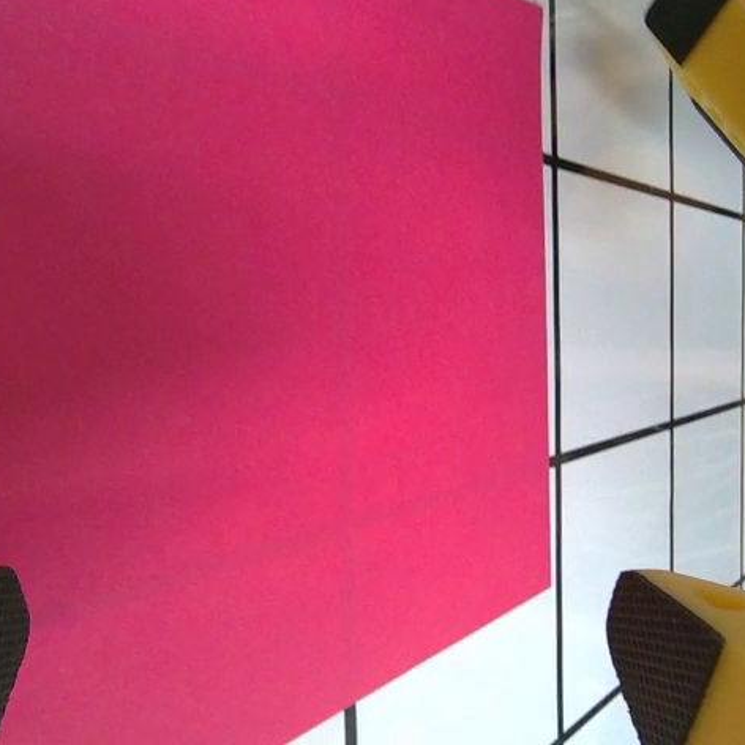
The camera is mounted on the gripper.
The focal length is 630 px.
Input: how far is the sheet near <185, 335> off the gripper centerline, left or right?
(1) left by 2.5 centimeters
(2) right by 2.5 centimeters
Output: 1
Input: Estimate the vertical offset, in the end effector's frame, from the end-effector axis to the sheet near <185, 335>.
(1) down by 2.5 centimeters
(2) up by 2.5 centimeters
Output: 2
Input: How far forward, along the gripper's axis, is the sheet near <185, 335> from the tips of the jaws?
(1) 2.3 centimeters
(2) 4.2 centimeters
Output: 2
